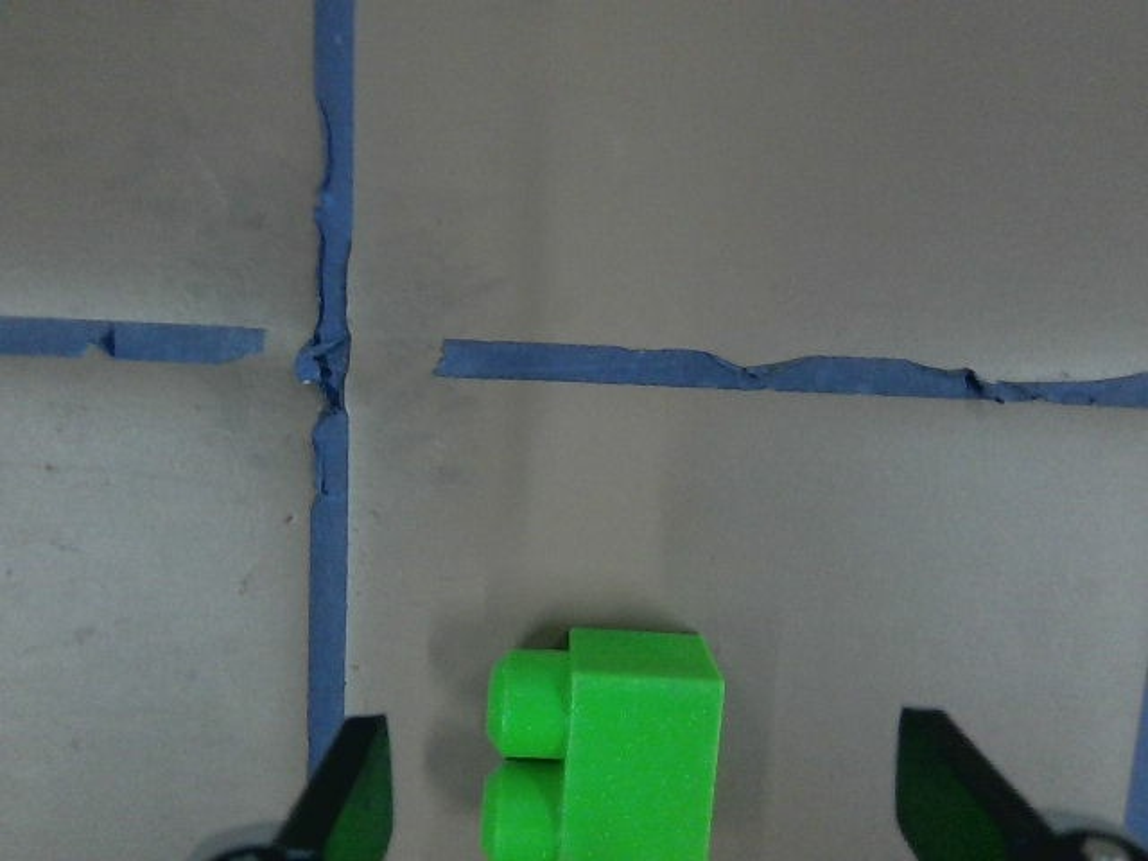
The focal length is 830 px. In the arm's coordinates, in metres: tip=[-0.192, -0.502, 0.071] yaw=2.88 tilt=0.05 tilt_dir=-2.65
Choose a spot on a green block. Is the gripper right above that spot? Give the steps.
Green block: pixel (607, 725)
Going straight down, the gripper lands at: (616, 640)
Error right in the picture ≈ -0.004 m
Error up in the picture ≈ -0.017 m
Picture right, in the arm's axes = (cos(yaw), sin(yaw)) = (cos(2.88), sin(2.88)) = (-0.966, 0.259)
Picture up, in the arm's axes = (-sin(yaw), cos(yaw)) = (-0.259, -0.966)
Move = error right · picture right + error up · picture up = -0.004 · (-0.966, 0.259) + (-0.017) · (-0.259, -0.966) = (0.008, 0.015) m
Target = tip + move = (-0.192, -0.502) + (0.008, 0.015) = (-0.184, -0.487) m
Length of the move = √(0.008² + 0.015²) = 0.017 m
Lined up (within 0.02 m)? 0.017 < 0.02, so yes
